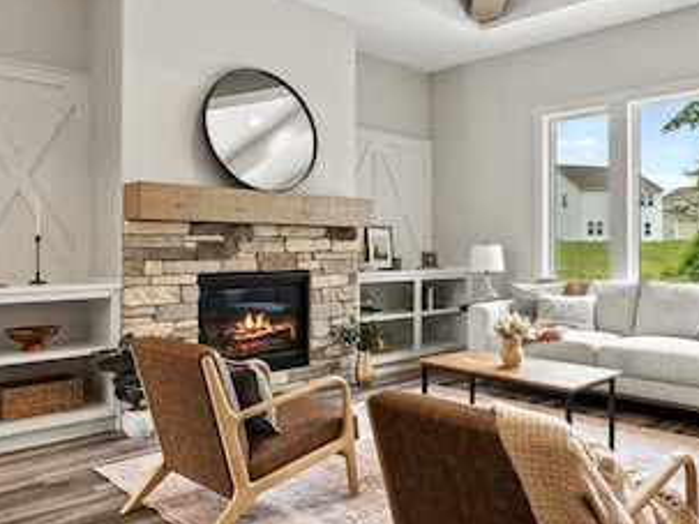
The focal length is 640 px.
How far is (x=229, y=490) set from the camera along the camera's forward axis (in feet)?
9.15

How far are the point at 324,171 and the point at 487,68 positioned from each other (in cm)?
242

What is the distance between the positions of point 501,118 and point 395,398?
5.33 meters

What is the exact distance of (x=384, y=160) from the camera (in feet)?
22.3

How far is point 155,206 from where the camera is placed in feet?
14.4

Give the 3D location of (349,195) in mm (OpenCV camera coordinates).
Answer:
(43, -585, 5598)

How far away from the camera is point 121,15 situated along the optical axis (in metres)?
4.47

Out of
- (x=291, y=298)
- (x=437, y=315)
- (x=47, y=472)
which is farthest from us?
(x=437, y=315)

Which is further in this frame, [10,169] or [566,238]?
[566,238]

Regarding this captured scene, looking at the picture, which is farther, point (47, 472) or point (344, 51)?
point (344, 51)

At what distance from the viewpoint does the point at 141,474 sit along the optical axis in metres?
3.61

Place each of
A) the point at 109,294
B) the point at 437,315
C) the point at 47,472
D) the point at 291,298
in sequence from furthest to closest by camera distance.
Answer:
1. the point at 437,315
2. the point at 291,298
3. the point at 109,294
4. the point at 47,472

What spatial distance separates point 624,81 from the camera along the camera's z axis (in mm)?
5394

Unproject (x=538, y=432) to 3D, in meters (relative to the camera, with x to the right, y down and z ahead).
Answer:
(0.42, 0.37, 1.36)

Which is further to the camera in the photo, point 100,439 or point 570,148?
point 570,148

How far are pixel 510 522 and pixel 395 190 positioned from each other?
559cm

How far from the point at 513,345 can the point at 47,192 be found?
3306 mm

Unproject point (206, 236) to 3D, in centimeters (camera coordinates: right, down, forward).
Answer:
(-96, -19, 474)

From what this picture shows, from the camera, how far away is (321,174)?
544 centimetres

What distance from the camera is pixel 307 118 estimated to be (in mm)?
5265

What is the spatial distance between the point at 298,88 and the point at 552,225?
2786 millimetres

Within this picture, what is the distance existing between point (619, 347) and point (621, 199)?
1.75 metres

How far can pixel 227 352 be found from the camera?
15.9 feet
